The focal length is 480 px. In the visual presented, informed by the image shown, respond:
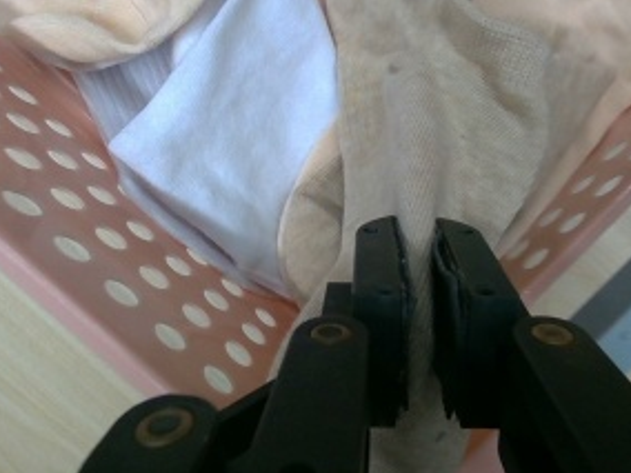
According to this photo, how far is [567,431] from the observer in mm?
50

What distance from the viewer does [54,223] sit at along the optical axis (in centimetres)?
12.1

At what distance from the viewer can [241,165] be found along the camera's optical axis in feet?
0.514

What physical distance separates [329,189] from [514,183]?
59 millimetres

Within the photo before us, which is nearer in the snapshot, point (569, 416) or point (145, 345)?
point (569, 416)

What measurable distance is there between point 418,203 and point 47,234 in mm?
84

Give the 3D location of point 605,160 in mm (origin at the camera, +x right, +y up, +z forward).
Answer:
(93, 24, 145)

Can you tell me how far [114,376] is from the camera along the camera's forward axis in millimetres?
196

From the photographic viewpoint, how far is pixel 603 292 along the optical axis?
10.2cm

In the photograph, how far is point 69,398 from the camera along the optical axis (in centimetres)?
19.9

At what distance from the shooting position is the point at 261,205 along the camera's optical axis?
6.36 inches

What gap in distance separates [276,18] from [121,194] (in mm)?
73

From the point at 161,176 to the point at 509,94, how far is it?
104mm

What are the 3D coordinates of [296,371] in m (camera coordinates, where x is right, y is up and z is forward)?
(-0.002, -0.017, 0.063)

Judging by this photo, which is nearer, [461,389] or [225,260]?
[461,389]

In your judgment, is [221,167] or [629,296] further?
[221,167]

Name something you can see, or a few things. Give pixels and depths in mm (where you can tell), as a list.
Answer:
- beige knitted sock (436, 107)
- white cloth (225, 129): 152 mm

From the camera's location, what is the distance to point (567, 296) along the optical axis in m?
0.175
